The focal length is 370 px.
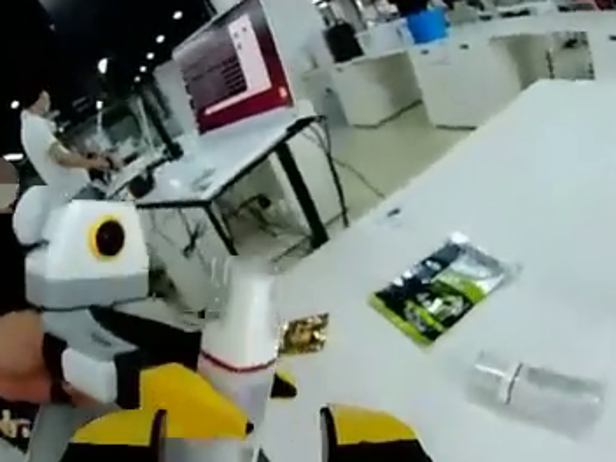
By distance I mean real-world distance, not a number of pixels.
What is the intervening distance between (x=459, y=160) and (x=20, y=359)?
728 millimetres

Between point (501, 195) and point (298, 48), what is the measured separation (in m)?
4.37

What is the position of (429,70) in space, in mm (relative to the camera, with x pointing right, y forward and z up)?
(1031, 2715, 1291)

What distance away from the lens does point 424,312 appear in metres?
0.39

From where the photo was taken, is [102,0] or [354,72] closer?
[102,0]

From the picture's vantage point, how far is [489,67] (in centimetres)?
232.9

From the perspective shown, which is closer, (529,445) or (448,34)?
(529,445)

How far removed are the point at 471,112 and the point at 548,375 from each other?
2.89 m

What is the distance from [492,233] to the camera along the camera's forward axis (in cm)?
45.3

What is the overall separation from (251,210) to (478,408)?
2209 millimetres

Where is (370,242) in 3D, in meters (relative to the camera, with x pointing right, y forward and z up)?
(0.094, 0.553, -0.016)

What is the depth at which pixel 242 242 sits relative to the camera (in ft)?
7.85

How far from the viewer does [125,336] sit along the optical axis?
0.20 metres

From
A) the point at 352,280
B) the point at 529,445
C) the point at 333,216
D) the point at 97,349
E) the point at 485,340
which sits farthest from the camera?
the point at 333,216

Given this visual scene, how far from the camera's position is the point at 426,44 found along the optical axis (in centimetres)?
258.9

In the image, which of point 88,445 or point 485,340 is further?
point 485,340

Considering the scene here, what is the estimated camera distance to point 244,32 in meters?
0.60

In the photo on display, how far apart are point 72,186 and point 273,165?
1218 mm

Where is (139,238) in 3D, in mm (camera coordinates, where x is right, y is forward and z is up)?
(-106, 217, -4)

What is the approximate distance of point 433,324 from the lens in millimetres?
367

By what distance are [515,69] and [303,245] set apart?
7.251ft

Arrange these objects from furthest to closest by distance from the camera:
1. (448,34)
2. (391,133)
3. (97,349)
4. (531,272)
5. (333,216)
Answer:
(391,133)
(448,34)
(333,216)
(531,272)
(97,349)

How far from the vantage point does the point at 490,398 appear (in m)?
0.27
